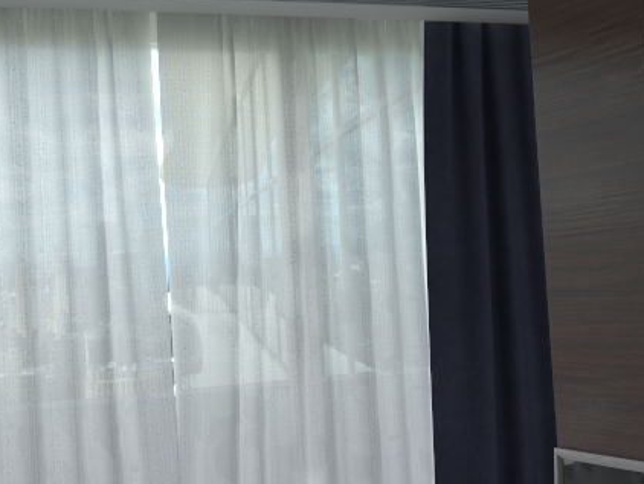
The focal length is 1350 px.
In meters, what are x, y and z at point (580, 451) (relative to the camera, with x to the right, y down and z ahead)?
(0.65, 0.52, 3.37)

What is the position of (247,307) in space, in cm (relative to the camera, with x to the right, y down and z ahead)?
(-24, 21, 444)

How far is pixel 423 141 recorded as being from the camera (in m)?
4.71

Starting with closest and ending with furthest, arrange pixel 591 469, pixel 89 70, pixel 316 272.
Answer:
pixel 591 469 → pixel 89 70 → pixel 316 272

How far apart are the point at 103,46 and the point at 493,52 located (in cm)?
141

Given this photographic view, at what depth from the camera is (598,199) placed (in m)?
3.25

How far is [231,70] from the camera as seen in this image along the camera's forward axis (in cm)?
440

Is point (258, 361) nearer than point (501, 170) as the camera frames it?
Yes

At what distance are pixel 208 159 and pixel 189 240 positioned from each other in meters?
0.28

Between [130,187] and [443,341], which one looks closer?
[130,187]

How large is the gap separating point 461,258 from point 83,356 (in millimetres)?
1365

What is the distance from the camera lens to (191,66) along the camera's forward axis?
173 inches

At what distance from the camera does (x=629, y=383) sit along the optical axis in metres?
3.17

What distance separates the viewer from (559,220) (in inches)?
135

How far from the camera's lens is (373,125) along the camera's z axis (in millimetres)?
4659

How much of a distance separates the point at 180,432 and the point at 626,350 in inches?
65.3

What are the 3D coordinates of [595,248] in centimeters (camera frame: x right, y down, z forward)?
(67, 1, 327)

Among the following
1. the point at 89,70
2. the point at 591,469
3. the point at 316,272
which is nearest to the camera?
the point at 591,469

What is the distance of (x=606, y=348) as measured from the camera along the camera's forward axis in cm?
325

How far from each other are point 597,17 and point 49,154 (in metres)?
1.83

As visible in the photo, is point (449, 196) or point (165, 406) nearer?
point (165, 406)

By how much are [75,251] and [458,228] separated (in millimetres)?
1351

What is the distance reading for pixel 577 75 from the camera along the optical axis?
331cm
